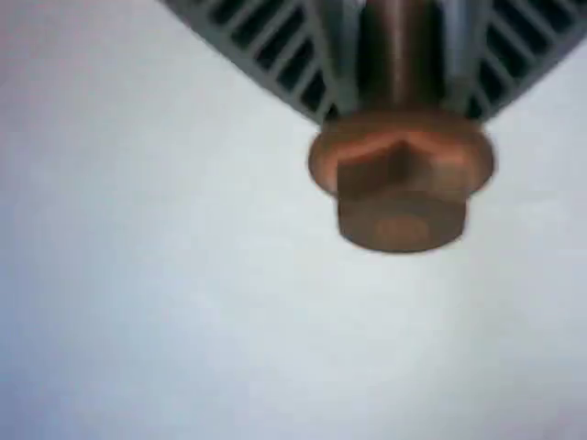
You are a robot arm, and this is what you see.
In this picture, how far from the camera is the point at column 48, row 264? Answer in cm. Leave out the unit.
18.8

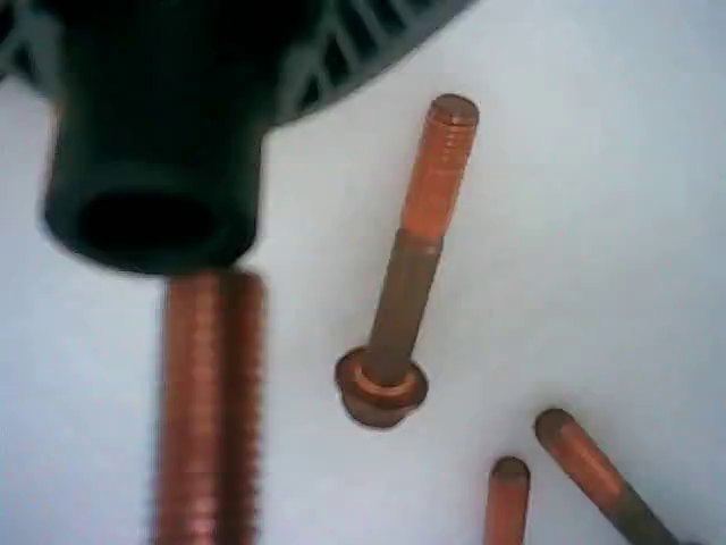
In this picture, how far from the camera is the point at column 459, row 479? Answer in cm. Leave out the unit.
19.0

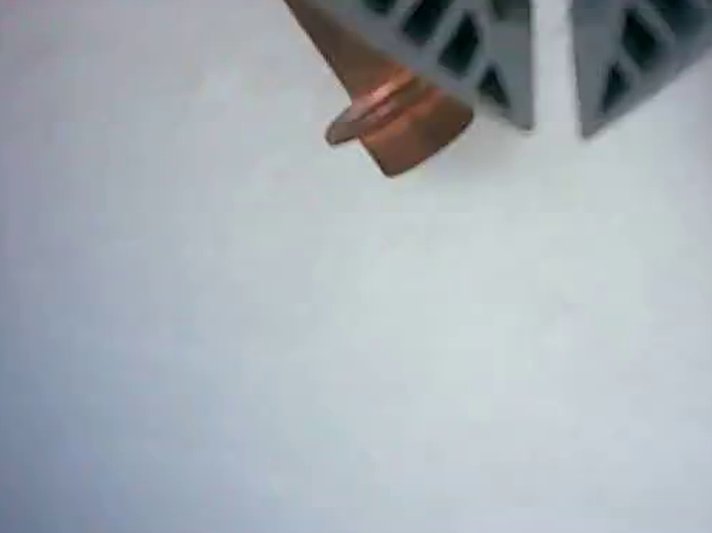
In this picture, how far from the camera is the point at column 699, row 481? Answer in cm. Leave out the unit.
19.1

